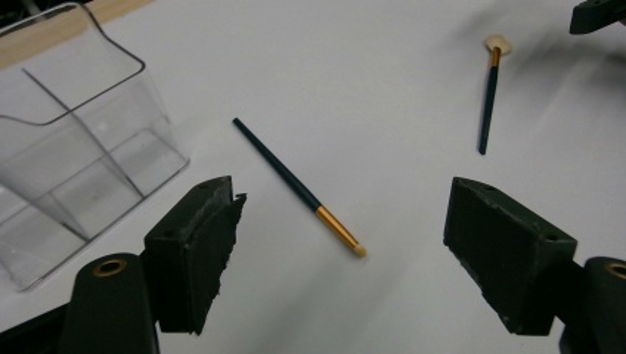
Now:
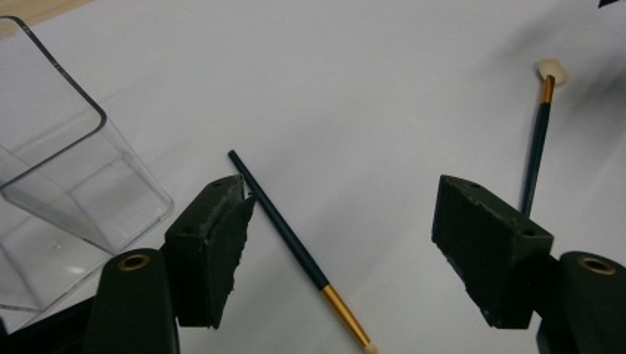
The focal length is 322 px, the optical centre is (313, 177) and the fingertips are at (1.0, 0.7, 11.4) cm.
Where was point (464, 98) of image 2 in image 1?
[425, 69]
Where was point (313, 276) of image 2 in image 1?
[308, 200]
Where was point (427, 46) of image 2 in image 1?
[392, 33]
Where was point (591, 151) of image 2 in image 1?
[532, 104]
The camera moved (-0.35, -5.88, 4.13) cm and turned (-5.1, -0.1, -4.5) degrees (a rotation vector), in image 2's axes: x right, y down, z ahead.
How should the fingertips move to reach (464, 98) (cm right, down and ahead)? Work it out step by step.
Match in image 1: (425, 69)
Lens distortion: small
Without the rotation = (425, 69) rotated by (5.1, 0.1, 4.5) degrees = (439, 46)
Parallax in y = 46 − 98 = -52 px
Pixels from centre = 46 − 177 = -131 px
Depth = (focal length × move down − pixels from centre × move ahead) ÷ parallax = (322 × (-5.88) − (-131) × 4.13) ÷ (-52) = (-1893.36 − (-541.03)) ÷ (-52) = -1352.33 ÷ (-52) = 26.0 cm
Right of the camera ≈ 12.3 cm
Down from the camera ≈ -6.5 cm
Offset = (right, down, depth) − fingertips = (12.3, -6.5, 26.0) − (1.0, 0.7, 11.4) = (11.3, -7.2, 14.6) cm
Between the fingers? no
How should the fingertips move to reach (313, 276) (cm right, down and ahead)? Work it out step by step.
Match in image 1: (308, 200)
Lens distortion: small
Without the rotation = (308, 200) rotated by (5.1, 0.1, 4.5) degrees = (308, 171)
Parallax in y = 171 − 276 = -105 px
Pixels from centre = 171 − 177 = -6 px
Depth = (focal length × move down − pixels from centre × move ahead) ÷ parallax = (322 × (-5.88) − (-6) × 4.13) ÷ (-105) = (-1893.36 − (-24.78)) ÷ (-105) = -1868.58 ÷ (-105) = 17.8 cm
Right of the camera = (x − centre x) × depth ÷ focal length = (313 − 313) × 17.8 ÷ 322 = 0.0 cm
Down from the camera = (y − centre y) × depth ÷ focal length = (276 − 177) × 17.8 ÷ 322 = 5.5 cm
Offset = (right, down, depth) − fingertips = (0.0, 5.5, 17.8) − (1.0, 0.7, 11.4) = (-1.0, 4.8, 6.4) cm
Between the fingers? no
